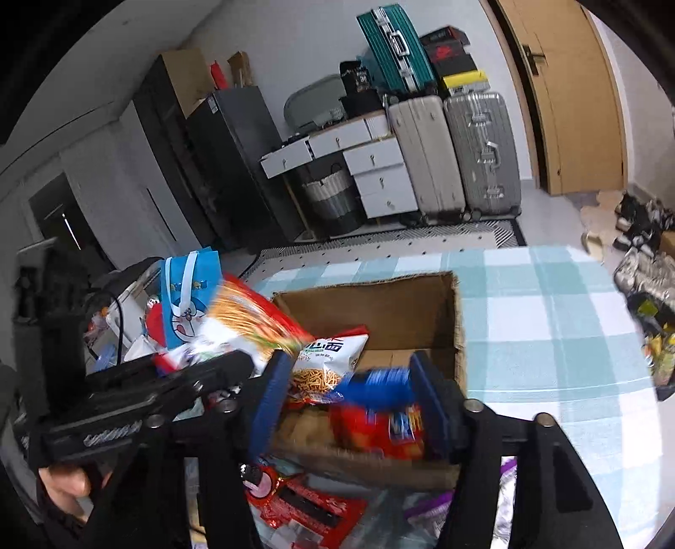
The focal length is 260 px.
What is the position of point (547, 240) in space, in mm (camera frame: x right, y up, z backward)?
(1112, 275, -1123)

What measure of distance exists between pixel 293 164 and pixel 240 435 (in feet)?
6.42

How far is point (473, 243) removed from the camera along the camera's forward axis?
1346 mm

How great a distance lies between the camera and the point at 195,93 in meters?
1.59

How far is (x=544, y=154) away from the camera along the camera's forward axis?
1.28m

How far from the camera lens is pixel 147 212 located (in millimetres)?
2574

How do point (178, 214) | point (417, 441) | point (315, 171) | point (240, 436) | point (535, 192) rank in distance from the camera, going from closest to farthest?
point (240, 436)
point (417, 441)
point (535, 192)
point (315, 171)
point (178, 214)

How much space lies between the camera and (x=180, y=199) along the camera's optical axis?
97.07 inches

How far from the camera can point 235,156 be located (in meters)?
1.78

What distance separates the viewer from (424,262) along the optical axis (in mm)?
456

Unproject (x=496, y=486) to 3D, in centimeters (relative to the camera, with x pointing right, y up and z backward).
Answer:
(3.5, -4.7, -4.1)

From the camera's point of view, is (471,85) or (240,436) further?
(471,85)

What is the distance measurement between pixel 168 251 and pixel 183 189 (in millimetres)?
1020

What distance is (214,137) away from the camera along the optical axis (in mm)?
1703

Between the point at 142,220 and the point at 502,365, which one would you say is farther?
the point at 142,220

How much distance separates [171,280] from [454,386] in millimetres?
682

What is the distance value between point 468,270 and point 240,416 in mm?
401
